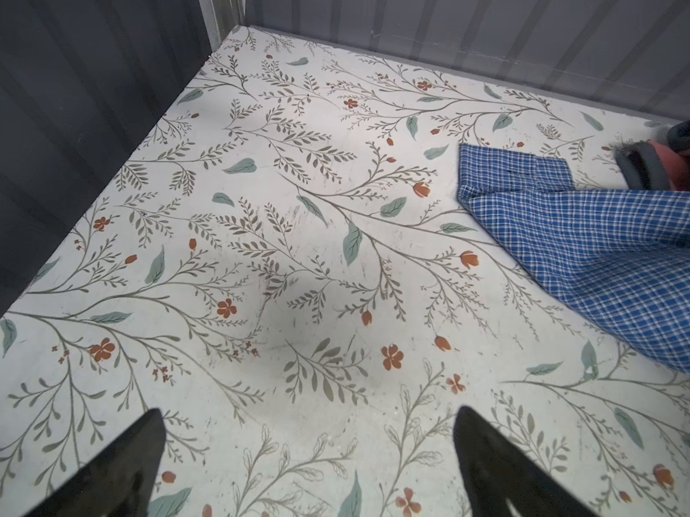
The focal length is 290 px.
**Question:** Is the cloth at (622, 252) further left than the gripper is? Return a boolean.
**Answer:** False

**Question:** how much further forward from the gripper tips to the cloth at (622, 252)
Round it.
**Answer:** About 6 in.

